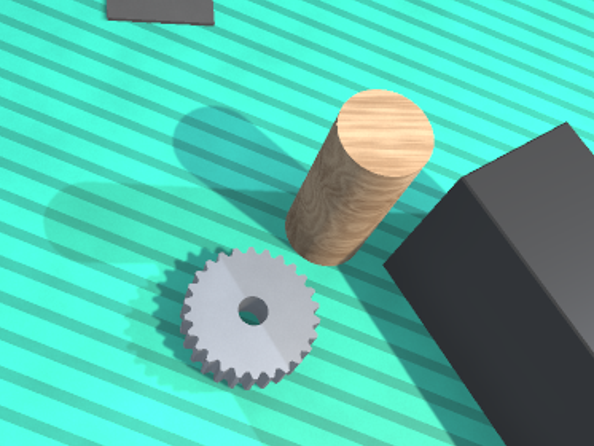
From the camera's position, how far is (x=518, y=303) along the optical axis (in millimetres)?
291

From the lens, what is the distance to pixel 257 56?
0.399 m

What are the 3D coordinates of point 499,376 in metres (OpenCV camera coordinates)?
(0.083, 0.063, 0.322)

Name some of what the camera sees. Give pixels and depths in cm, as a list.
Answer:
- cylinder (359,176): 28.6 cm
- box (580,330): 27.2 cm
- gear (260,298): 32.3 cm

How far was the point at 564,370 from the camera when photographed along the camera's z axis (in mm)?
285

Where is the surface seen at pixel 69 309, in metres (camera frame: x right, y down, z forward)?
(-0.096, 0.037, 0.321)

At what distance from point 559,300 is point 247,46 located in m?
0.209

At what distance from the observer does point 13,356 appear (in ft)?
1.009

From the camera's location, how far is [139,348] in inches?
12.64

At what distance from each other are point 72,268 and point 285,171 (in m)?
0.111

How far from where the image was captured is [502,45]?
442 millimetres

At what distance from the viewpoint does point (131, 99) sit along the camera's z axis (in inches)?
14.62

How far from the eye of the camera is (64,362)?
31.1 centimetres
